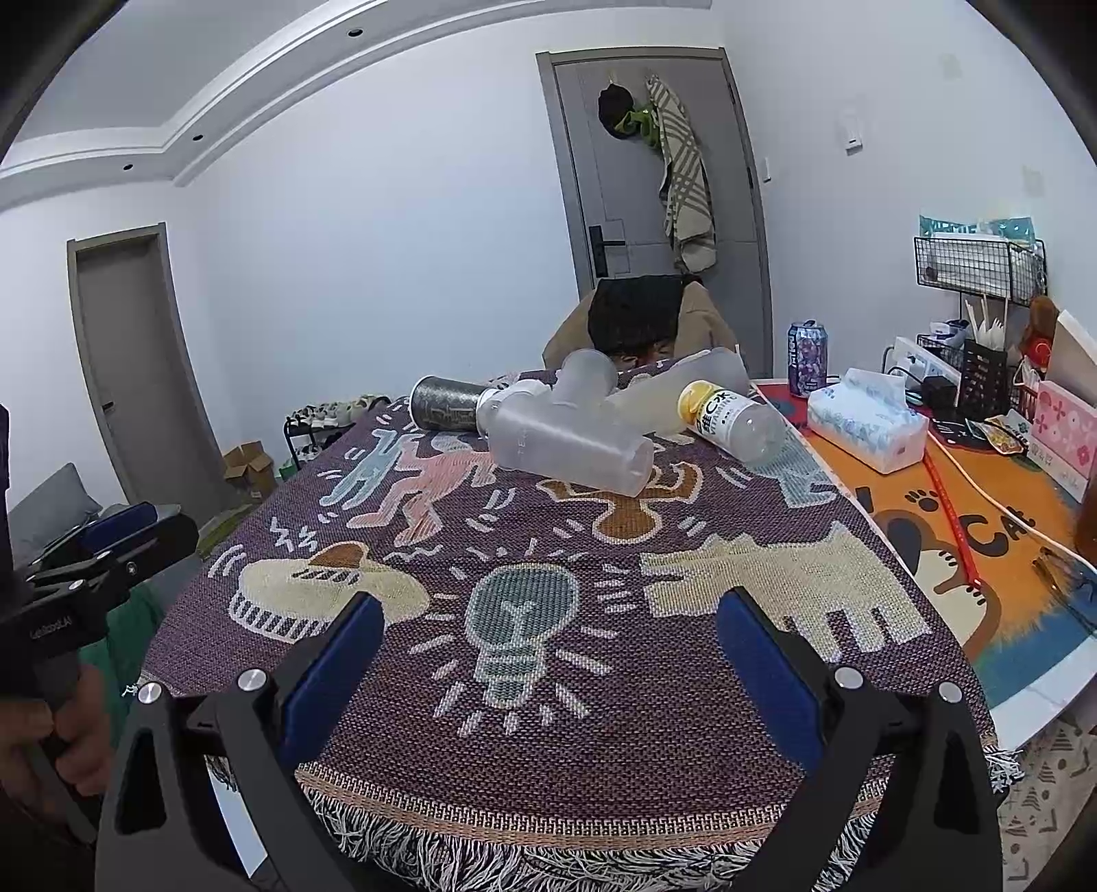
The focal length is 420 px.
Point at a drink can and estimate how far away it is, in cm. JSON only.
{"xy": [808, 357], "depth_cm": 52.0}
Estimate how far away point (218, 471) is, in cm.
223.4
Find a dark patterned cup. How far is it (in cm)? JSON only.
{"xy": [450, 403], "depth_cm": 58.7}
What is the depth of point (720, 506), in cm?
34.9
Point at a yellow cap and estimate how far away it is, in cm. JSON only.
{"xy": [694, 401], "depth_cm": 45.2}
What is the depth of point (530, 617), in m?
0.273
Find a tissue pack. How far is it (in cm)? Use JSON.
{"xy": [868, 419], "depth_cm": 35.2}
